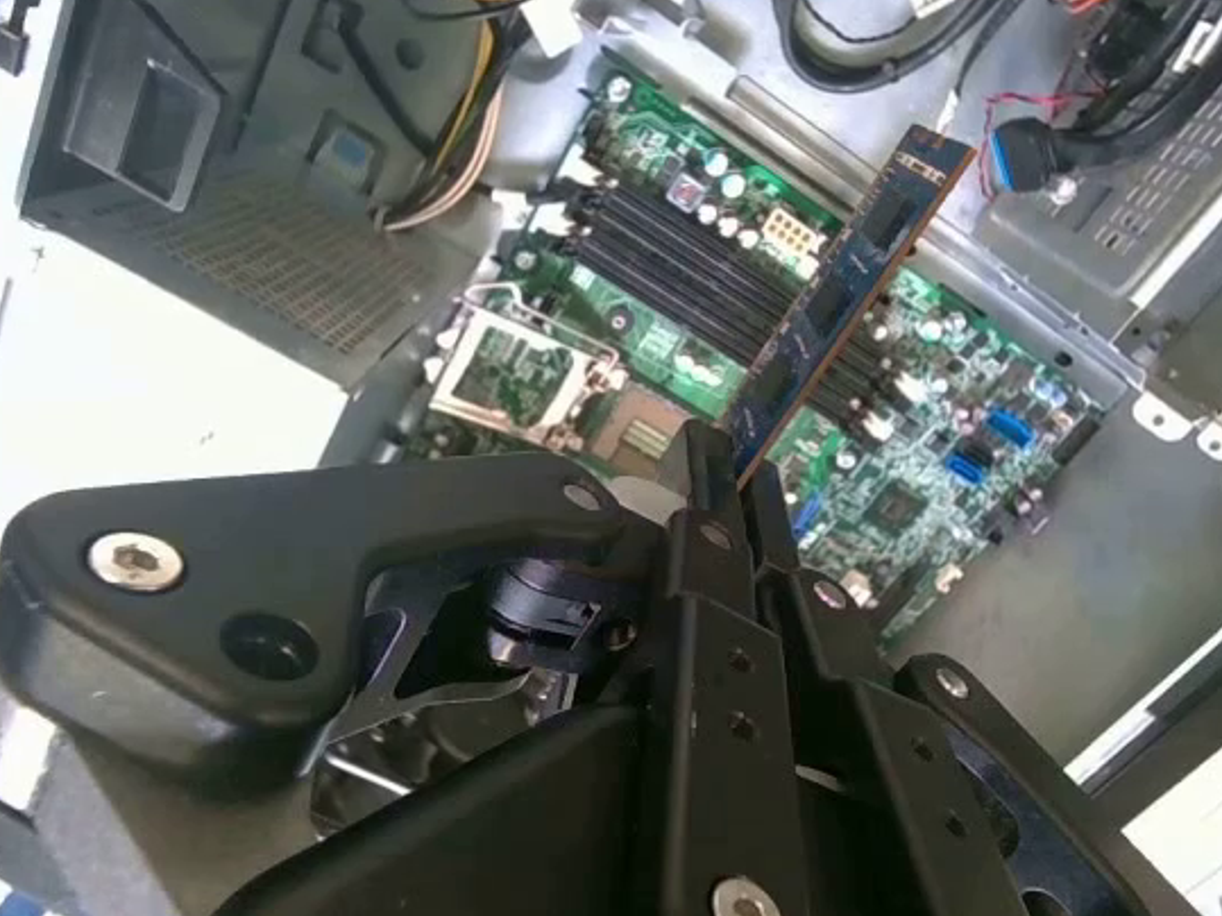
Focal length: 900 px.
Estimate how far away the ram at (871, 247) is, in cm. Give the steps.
True span ≈ 6.1 cm
Endpoints: (735, 452), (945, 137)
Span in pixels = √((945 − 735)² + (452 − 137)²) = 379 px
Distance = focal length × true span ÷ span in pixels = 900 × 6.1 ÷ 379 = 14.5 cm
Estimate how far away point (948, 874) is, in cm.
7.6
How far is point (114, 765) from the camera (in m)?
0.064
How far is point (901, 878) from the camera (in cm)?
7.6
